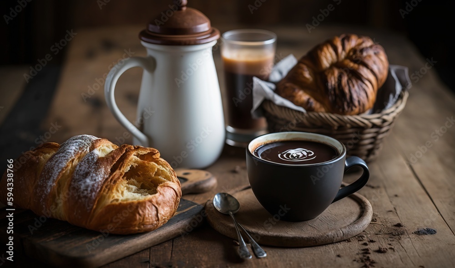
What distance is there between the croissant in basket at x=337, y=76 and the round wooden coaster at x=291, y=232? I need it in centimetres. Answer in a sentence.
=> A string stretched from the croissant in basket at x=337, y=76 to the round wooden coaster at x=291, y=232 would measure 25.8 centimetres.
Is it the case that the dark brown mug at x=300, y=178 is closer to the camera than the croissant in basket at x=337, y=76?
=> Yes.
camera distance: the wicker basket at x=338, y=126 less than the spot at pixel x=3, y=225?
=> No.
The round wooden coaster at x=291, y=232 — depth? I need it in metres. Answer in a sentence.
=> In this image, the depth of the round wooden coaster at x=291, y=232 is roughly 0.720 metres.
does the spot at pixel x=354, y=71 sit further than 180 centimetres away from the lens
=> No.
